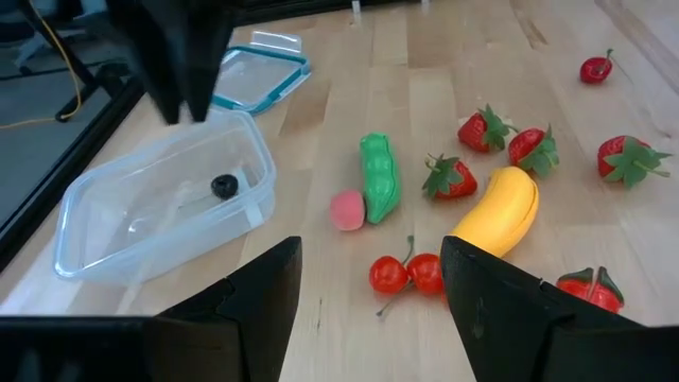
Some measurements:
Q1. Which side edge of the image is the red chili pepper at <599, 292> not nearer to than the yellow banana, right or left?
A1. Left

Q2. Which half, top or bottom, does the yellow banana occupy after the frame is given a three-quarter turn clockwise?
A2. Top

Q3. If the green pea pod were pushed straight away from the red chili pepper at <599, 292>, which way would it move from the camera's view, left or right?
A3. Left

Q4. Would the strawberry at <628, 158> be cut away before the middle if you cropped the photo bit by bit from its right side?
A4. Yes

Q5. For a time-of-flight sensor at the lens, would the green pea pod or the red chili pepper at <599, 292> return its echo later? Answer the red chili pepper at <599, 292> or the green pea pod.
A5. The green pea pod

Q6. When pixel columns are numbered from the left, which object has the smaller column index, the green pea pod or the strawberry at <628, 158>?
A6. The green pea pod

